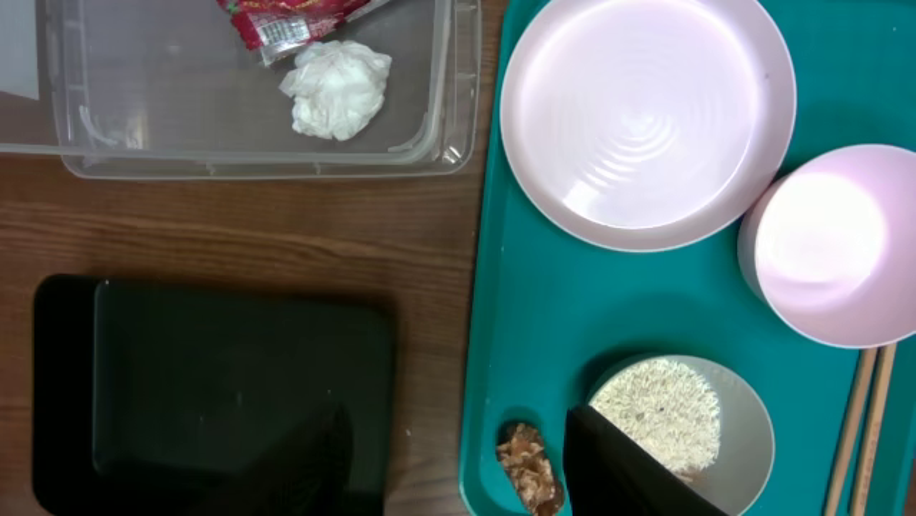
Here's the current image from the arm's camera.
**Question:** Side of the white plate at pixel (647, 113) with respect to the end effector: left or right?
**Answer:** Right.

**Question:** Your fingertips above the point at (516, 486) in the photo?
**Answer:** Yes.

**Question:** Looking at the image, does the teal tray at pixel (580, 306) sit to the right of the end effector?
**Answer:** Yes.

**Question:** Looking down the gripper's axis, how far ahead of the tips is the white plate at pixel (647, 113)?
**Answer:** About 26.0 cm.

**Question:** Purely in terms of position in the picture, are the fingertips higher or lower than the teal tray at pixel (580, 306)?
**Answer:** Lower.

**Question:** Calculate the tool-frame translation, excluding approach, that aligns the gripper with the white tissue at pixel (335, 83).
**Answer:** 8.0 cm to the left; 4.2 cm up.

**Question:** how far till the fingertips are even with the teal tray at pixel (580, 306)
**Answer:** About 21.7 cm.

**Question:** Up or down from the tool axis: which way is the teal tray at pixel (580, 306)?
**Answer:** Down.

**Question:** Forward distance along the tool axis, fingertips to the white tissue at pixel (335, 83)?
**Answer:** About 25.2 cm.

